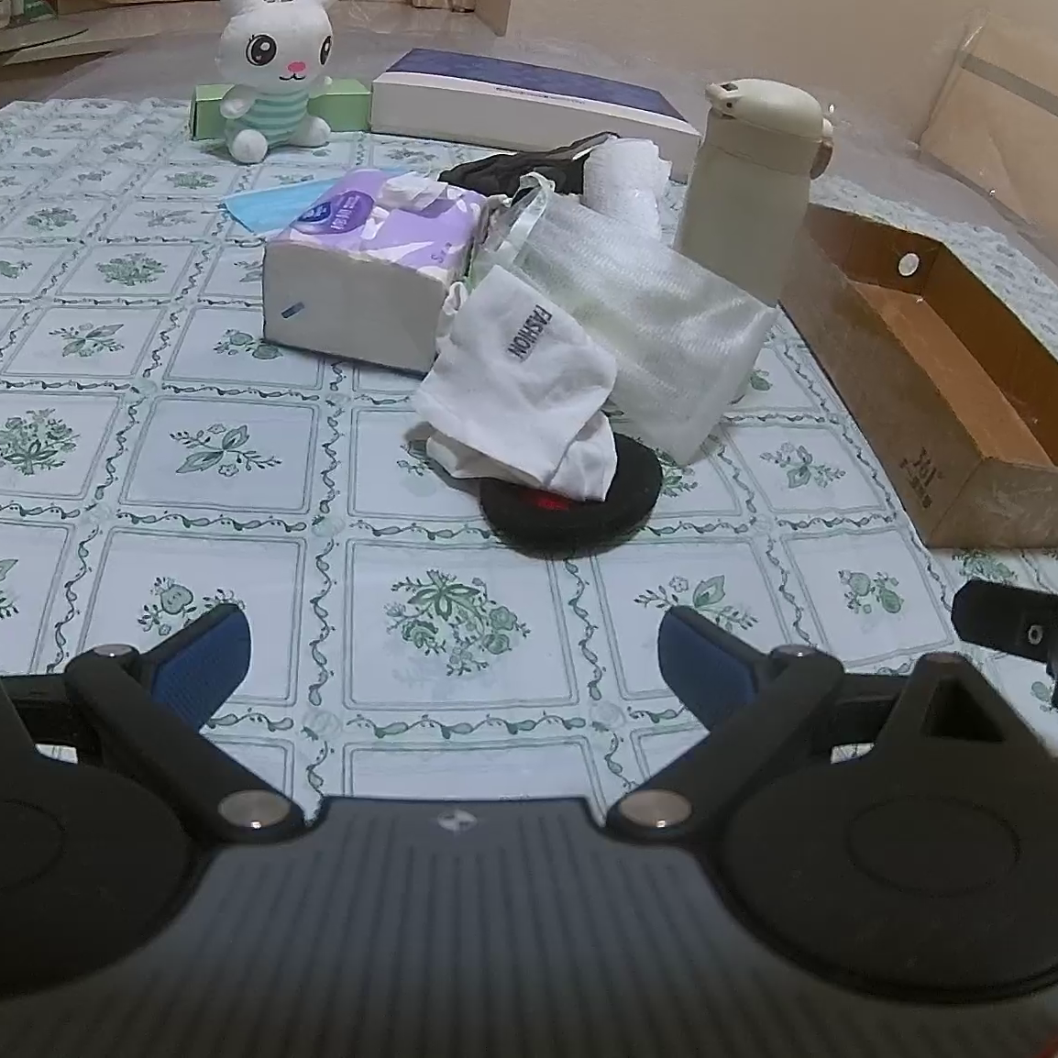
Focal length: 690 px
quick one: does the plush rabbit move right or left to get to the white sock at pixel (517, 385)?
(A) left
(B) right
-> (B) right
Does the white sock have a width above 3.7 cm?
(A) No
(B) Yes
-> (B) Yes
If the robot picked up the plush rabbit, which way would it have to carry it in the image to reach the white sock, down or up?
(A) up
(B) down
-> (B) down
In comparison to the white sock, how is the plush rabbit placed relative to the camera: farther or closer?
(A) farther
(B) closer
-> (A) farther
